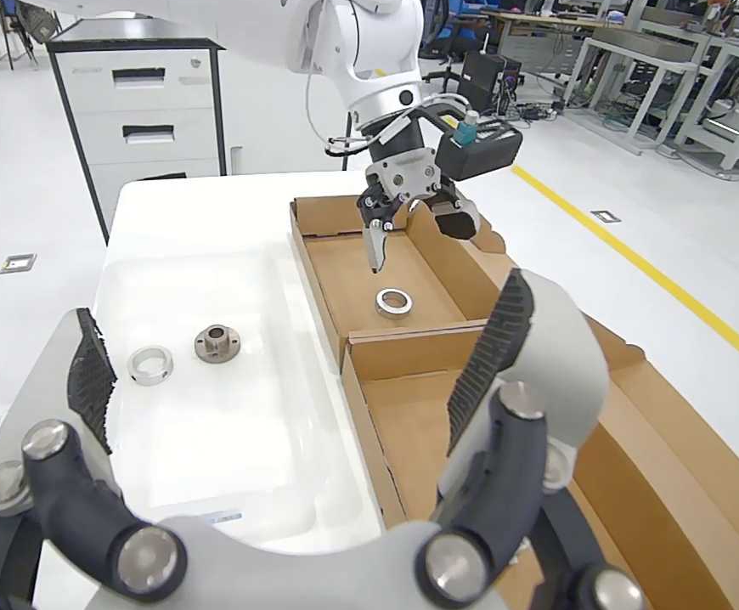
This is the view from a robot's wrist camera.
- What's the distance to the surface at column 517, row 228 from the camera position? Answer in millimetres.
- 2249 millimetres or so.
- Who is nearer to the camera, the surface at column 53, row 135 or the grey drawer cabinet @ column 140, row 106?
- the grey drawer cabinet @ column 140, row 106
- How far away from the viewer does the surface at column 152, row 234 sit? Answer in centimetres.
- Estimated at 63.8 centimetres.
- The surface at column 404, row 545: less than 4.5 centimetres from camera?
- No.
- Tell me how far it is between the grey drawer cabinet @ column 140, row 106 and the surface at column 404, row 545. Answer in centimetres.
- Somewhere around 116.9 centimetres.
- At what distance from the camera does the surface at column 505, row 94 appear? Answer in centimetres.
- Approximately 356.5 centimetres.
